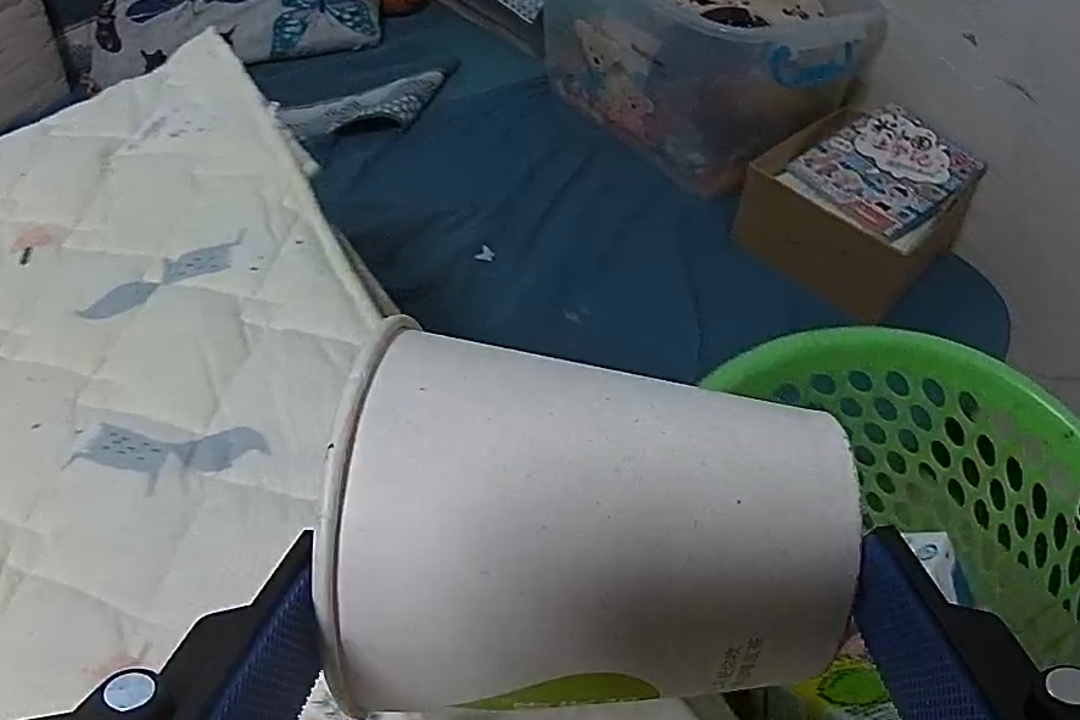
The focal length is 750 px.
Before I do anything, I need to know how wide the white paper cup located at (531,530) is. (in centimeters) Number only.
5.2
Which object has the greater depth, the green basket located at (963,447) or the white paper cup located at (531,530)?
green basket
What distance separates the white paper cup located at (531,530) from the green basket located at (963,447) (centimeters)? Number only.
37.6
